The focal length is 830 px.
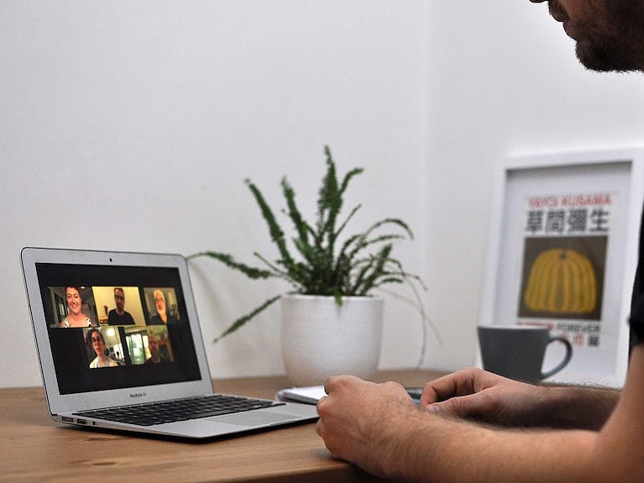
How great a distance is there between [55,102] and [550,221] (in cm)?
96

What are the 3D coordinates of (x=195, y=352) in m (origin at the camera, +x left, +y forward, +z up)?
(0.19, 1.24, -0.16)

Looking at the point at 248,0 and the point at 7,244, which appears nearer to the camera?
the point at 7,244

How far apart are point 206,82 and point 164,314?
496 millimetres

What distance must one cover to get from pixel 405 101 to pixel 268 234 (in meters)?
0.49

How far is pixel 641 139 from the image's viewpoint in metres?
1.58

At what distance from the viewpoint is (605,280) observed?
1.57 m

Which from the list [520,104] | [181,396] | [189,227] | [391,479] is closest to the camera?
[391,479]

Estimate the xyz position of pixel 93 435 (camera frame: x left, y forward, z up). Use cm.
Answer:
(25, 92, -22)

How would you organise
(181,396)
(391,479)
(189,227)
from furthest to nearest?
(189,227), (181,396), (391,479)

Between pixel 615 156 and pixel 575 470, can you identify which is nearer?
pixel 575 470

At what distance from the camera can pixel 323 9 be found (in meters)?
1.71

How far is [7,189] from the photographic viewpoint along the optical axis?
1269 mm

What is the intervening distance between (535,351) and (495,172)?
0.52 metres

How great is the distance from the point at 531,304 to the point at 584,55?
2.50ft

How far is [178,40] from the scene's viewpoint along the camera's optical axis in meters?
1.47

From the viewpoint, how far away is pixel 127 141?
1.40m

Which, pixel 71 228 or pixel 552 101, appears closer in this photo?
pixel 71 228

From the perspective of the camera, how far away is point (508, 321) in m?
1.69

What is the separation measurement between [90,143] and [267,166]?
14.5 inches

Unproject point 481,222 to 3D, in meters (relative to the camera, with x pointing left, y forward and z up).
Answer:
(-0.34, 1.78, 0.04)

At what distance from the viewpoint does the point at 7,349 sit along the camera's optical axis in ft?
4.17

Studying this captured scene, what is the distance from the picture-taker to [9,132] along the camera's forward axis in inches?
50.0
